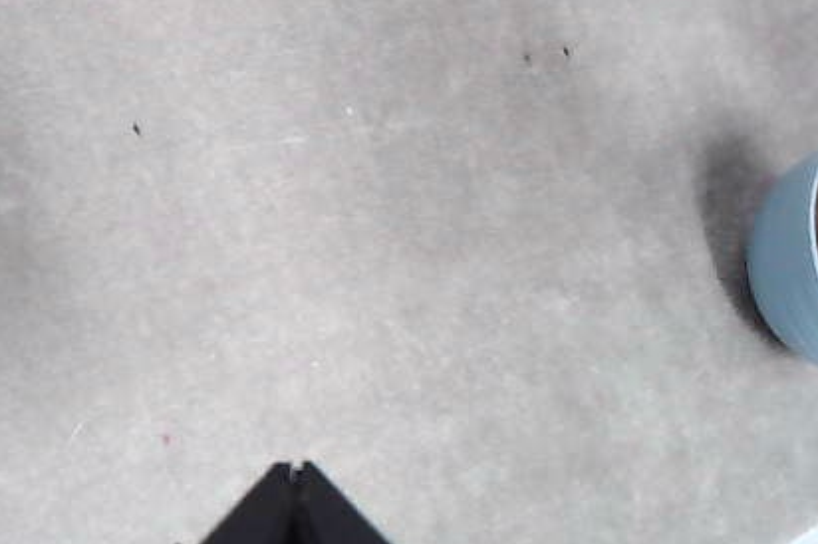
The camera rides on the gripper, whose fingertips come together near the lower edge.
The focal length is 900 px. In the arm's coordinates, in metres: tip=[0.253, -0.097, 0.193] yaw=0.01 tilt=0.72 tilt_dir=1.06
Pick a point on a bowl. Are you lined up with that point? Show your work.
Bowl: pixel (795, 261)
Going straight down, the gripper lands at: (64, 536)
Error right in the picture ~ 0.302 m
Error up in the picture ~ 0.118 m
Picture right, in the arm's axes = (cos(yaw), sin(yaw)) = (cos(0.01), sin(0.01)) = (1.000, 0.010)
Picture up, in the arm's axes = (-sin(yaw), cos(yaw)) = (-0.010, 1.000)
Move = error right * picture right + error up * picture up = 0.302 * (1.000, 0.010) + 0.118 * (-0.010, 1.000) = (0.301, 0.121) m
New position = tip + move = (0.253, -0.097) + (0.301, 0.121) = (0.554, 0.024) m
Length of the move = sqrt(0.301**2 + 0.121**2) = 0.324 m
Lined up (within 0.02 m)? 0.324 >= 0.02, so no
